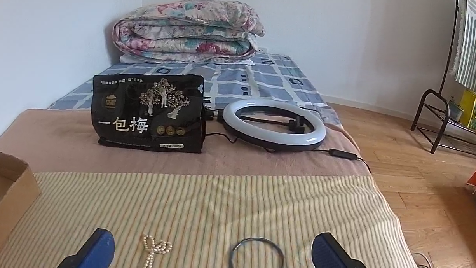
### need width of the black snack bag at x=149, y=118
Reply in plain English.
I'd say 15.0 cm.

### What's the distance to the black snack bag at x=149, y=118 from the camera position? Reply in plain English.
45.4 cm, roughly.

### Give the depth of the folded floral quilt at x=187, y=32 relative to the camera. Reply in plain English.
It's 104.1 cm away.

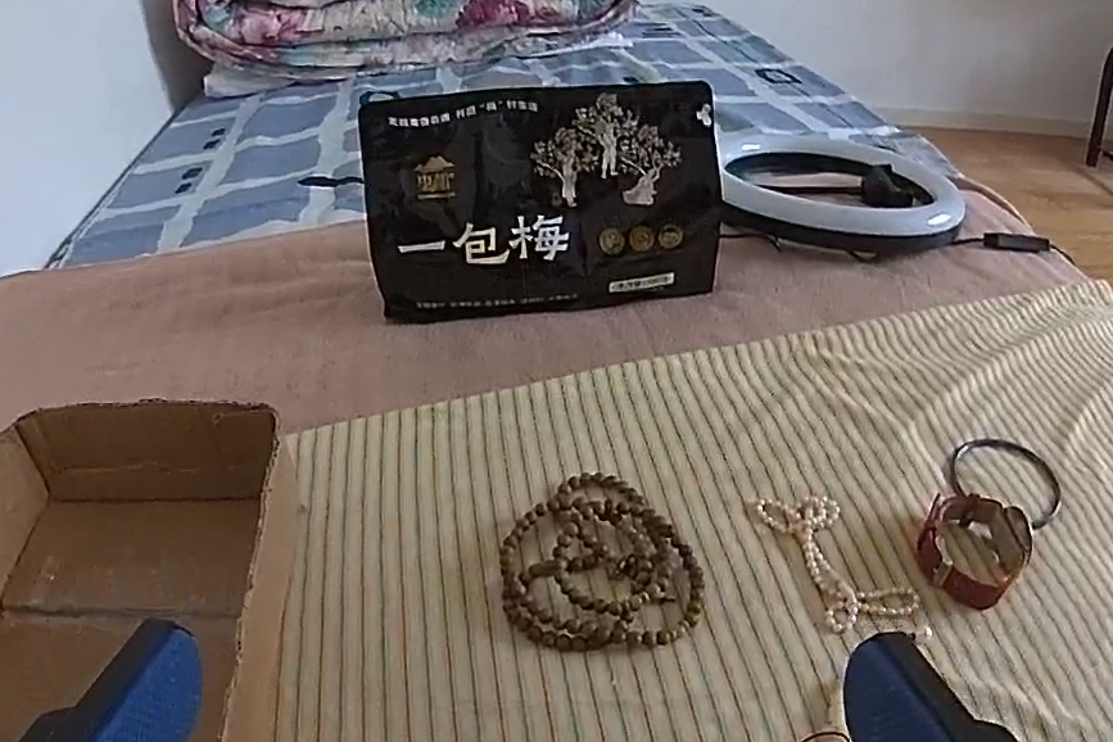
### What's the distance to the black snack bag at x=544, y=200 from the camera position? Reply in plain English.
51.3 cm, roughly.

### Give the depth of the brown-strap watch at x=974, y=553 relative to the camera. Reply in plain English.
It's 34.7 cm away.

